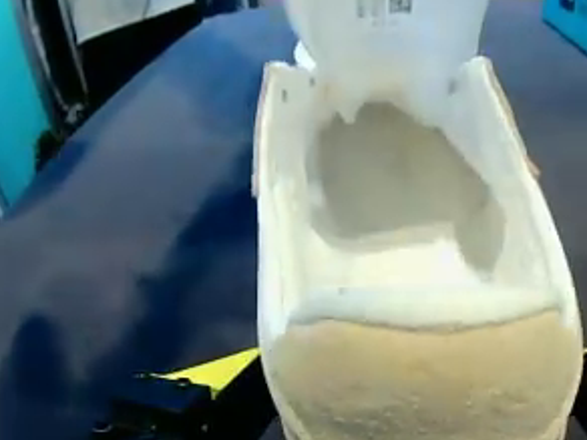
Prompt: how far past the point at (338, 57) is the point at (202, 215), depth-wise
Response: It's 124 millimeters deeper.

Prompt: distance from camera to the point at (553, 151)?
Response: 261 millimeters from the camera.

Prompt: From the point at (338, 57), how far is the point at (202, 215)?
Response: It's about 161 millimeters.

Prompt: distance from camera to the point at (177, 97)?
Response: Roughly 487 millimeters.

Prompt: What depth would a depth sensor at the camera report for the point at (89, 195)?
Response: That's 352 millimeters.

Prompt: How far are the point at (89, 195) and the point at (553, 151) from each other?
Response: It comes to 386 millimeters.

